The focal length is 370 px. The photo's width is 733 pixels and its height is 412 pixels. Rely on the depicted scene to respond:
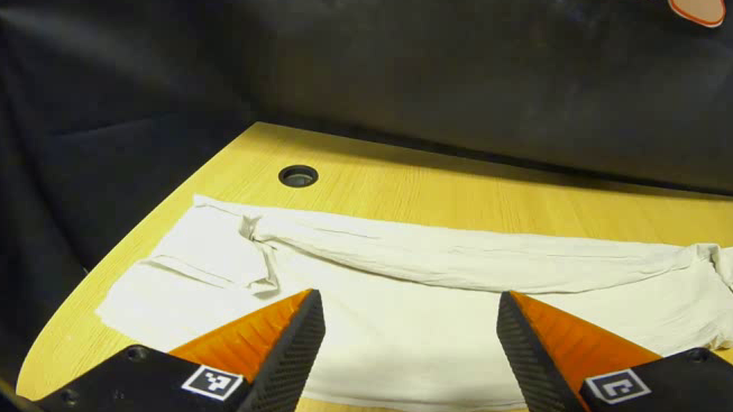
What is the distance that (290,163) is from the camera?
1.683 ft

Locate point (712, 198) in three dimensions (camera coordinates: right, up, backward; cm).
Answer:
(67.0, -2.5, -46.6)

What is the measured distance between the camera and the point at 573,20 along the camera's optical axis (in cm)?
30.2

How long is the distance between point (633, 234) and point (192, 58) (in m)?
0.71

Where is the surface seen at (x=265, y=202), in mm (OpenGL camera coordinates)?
(-128, 1, -444)

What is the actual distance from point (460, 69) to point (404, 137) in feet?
0.53

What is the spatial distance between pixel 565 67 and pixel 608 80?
69 millimetres

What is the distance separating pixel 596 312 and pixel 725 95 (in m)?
0.43

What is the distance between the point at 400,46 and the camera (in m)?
0.38

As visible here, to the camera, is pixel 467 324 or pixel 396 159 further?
pixel 396 159

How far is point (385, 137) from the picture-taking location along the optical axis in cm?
53.9

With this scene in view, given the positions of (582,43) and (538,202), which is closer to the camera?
(582,43)

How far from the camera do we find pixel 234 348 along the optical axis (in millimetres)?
106

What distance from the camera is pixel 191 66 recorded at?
0.47 metres

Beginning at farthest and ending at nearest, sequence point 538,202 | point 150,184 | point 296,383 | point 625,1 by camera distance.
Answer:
point 150,184 > point 538,202 > point 625,1 > point 296,383

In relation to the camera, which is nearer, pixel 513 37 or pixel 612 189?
pixel 513 37

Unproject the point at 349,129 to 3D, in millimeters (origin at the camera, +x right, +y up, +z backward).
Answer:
(-28, 133, -547)

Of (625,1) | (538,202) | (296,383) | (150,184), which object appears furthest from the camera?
(150,184)

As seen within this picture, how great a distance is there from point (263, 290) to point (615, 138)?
1.655ft

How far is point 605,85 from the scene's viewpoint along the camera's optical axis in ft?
1.18

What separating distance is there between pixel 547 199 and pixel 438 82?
0.819ft

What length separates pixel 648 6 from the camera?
0.26 meters

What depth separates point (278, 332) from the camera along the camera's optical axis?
11.9 centimetres
